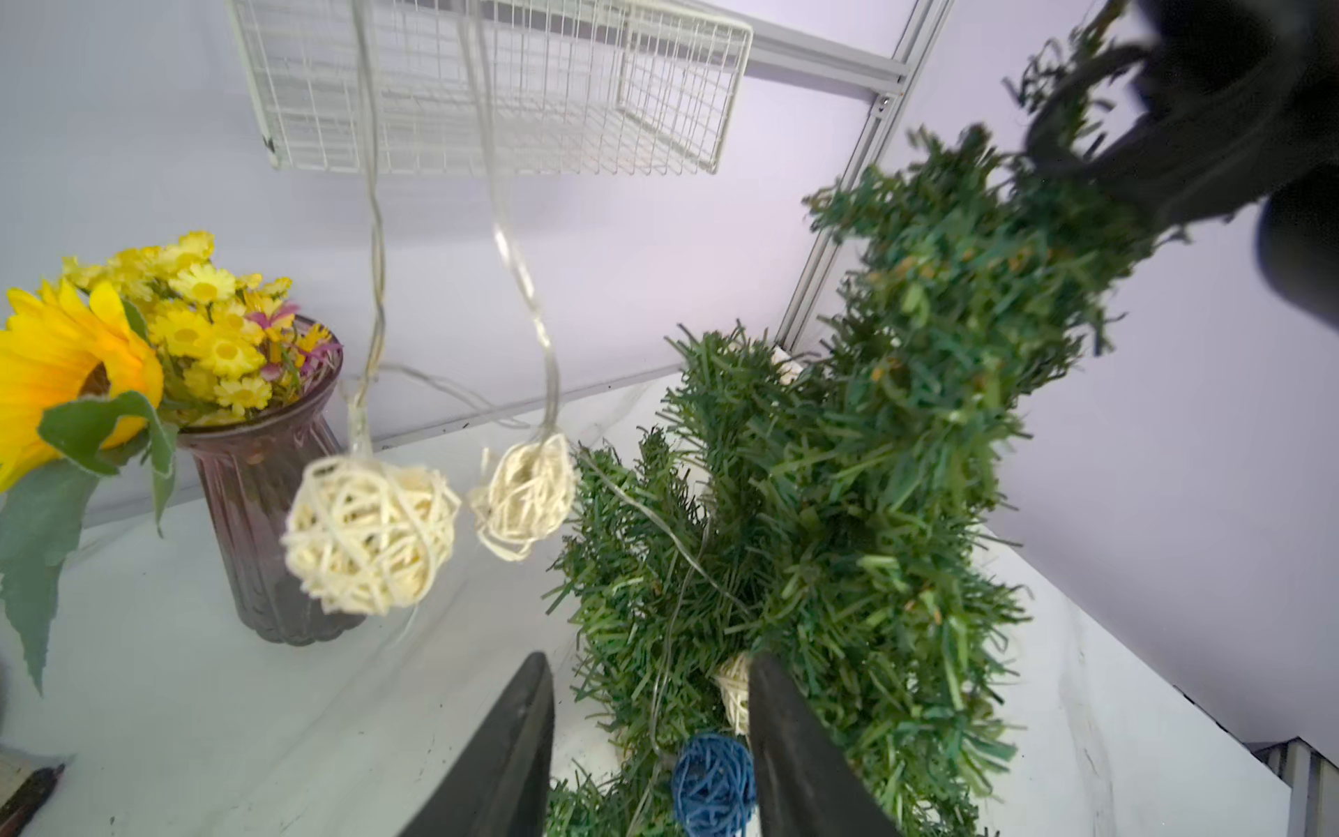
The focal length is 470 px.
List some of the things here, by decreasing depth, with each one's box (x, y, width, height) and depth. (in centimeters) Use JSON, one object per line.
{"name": "brown glass vase", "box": [179, 347, 185, 299], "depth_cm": 25.5}
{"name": "yellow sunflower", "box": [169, 263, 69, 40], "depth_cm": 20.6}

